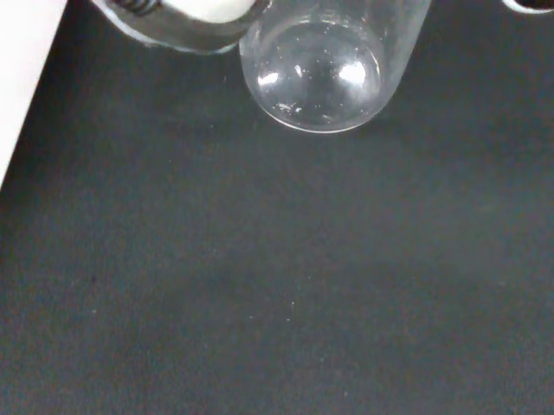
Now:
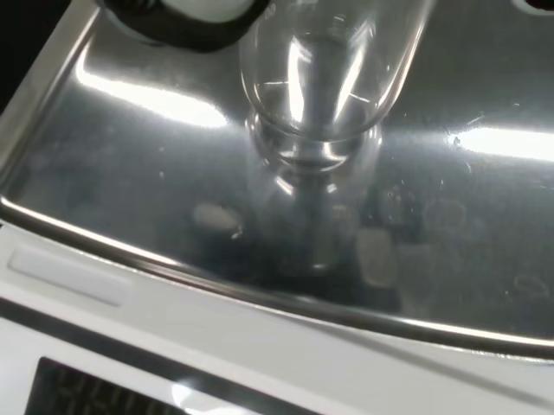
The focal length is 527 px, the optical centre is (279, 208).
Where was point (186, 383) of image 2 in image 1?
out of view
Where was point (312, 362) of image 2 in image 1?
out of view
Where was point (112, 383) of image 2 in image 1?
out of view
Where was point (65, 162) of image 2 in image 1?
out of view
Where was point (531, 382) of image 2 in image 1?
out of view
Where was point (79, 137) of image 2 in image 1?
out of view
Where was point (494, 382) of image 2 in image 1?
out of view
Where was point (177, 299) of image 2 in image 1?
out of view
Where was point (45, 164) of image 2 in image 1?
out of view
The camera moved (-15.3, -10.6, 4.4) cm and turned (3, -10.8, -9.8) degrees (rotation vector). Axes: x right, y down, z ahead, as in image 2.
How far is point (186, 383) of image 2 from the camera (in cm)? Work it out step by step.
Same point in image 1: out of view, so can't triangulate
Estimated depth ≈ 16.0 cm
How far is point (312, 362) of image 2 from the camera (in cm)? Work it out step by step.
Same point in image 1: out of view, so can't triangulate
Estimated depth ≈ 16.3 cm
